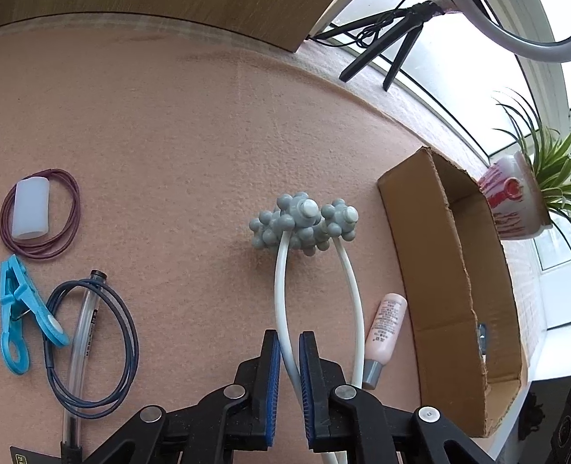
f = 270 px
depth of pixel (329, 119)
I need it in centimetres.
26.2 cm
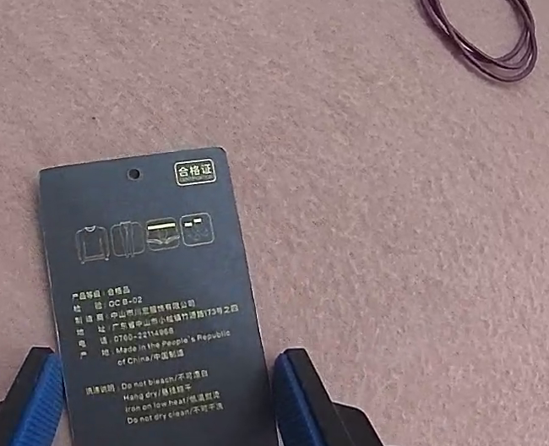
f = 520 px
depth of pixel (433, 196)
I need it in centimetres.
15.0 cm
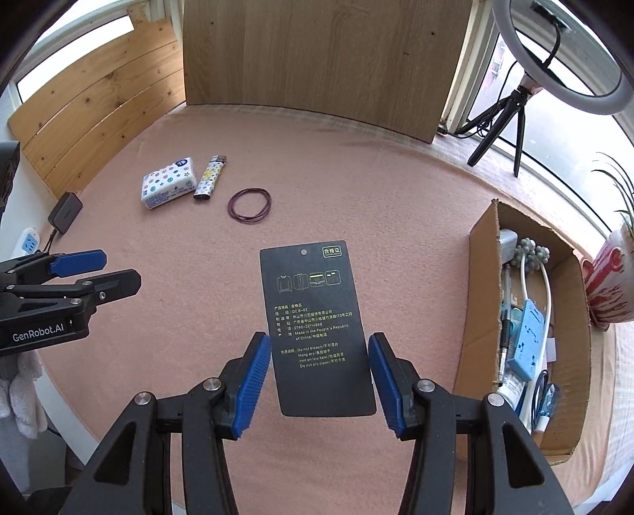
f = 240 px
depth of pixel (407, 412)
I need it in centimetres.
6.6 cm
